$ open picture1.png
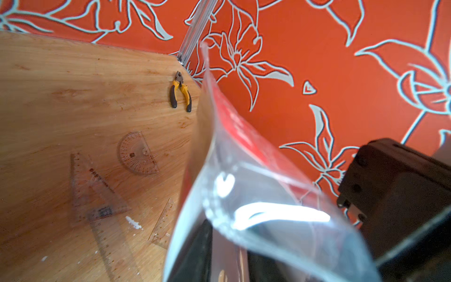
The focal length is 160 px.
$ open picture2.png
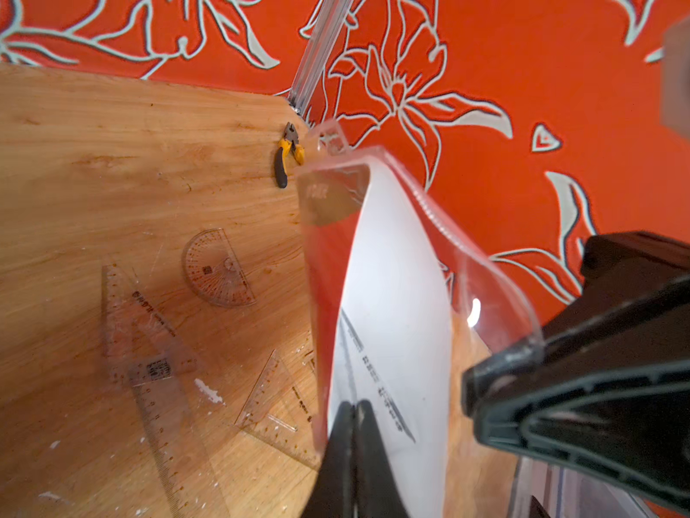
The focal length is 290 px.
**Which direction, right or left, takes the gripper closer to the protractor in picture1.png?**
left

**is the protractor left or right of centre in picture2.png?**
left

